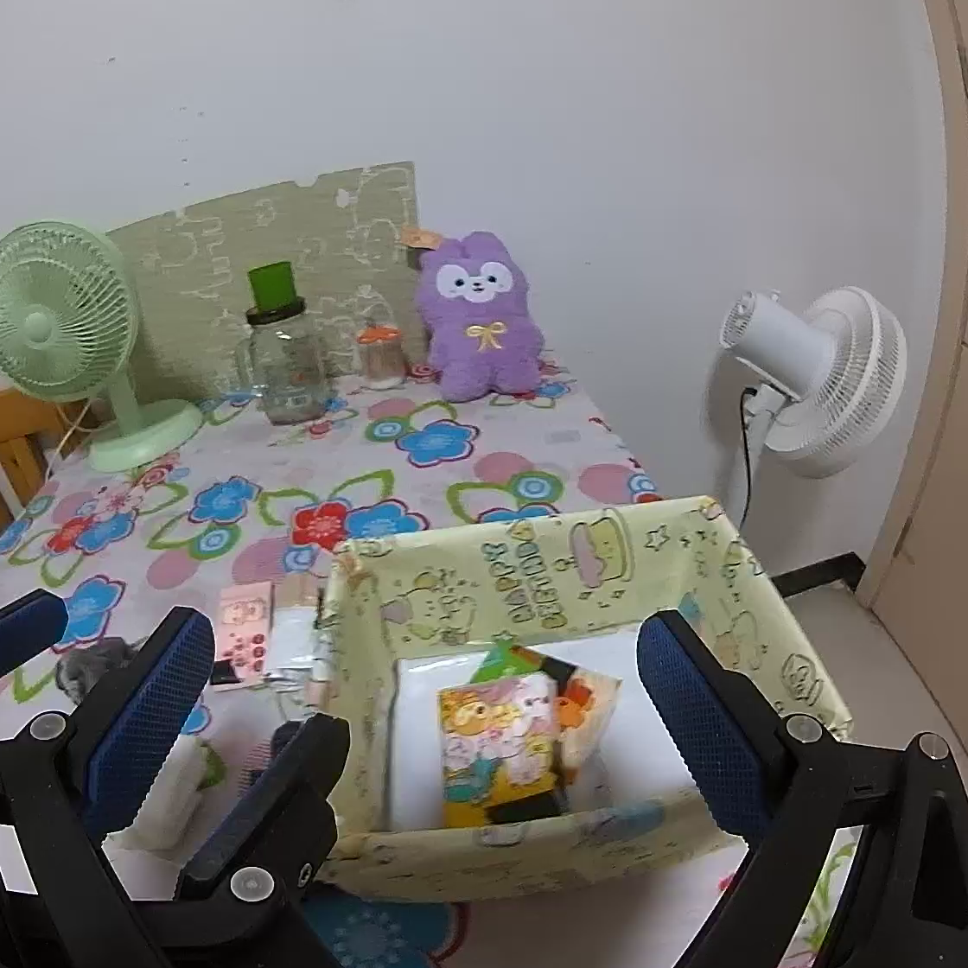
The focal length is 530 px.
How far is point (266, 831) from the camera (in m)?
0.070
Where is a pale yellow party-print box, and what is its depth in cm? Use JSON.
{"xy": [569, 573], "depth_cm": 26.3}
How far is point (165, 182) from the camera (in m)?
0.586
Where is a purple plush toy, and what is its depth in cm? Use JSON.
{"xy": [474, 308], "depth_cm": 59.2}
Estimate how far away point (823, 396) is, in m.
0.551
